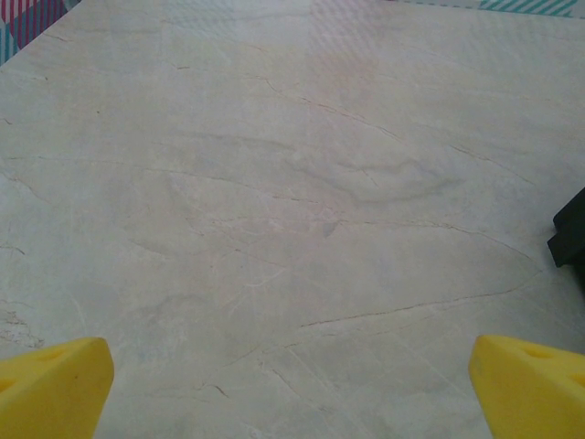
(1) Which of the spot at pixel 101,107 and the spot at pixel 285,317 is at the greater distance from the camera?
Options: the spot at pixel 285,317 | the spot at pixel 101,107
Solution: the spot at pixel 101,107
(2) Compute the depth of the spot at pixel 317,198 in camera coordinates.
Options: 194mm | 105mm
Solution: 194mm
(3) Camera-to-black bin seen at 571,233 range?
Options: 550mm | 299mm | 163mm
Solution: 163mm
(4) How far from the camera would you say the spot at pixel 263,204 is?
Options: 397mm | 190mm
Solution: 190mm
